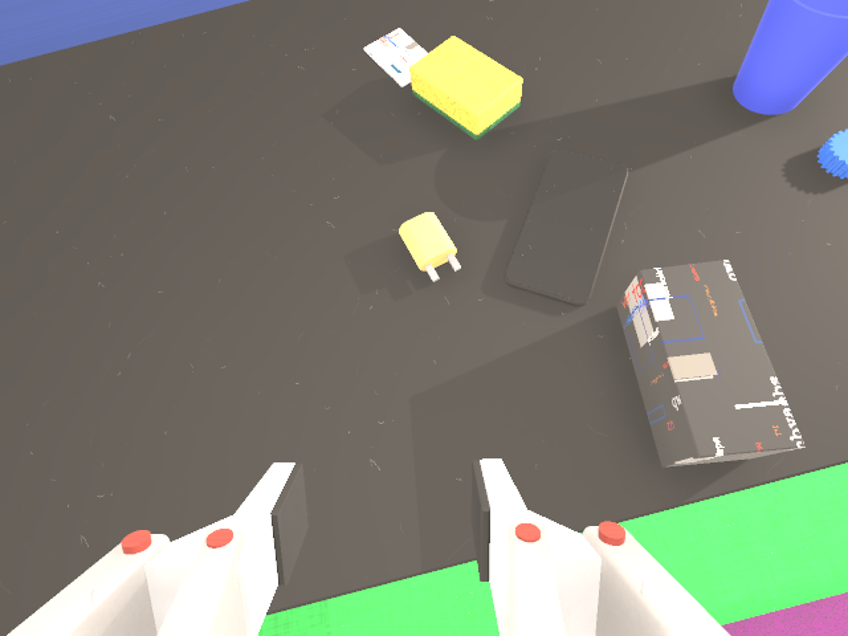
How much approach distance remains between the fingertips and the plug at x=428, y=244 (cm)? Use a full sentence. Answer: To be level with the plug at x=428, y=244, the gripper must still advance 31.1 centimetres.
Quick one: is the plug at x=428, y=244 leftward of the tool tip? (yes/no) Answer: No
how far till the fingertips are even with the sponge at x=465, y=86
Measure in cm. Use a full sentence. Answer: For the fingertips to be even with the sponge at x=465, y=86, the arm must advance 40.2 centimetres.
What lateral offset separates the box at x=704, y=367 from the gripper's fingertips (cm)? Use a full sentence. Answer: Lining my fingers up with the box at x=704, y=367 takes a sideways move of 19.3 centimetres right.
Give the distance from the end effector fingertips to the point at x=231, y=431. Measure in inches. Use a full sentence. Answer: The gap from the gripper tips to the point at x=231, y=431 is around 12.2 inches.
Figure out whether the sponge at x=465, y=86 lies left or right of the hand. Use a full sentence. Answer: For alignment with the sponge at x=465, y=86, the direction of travel is right.
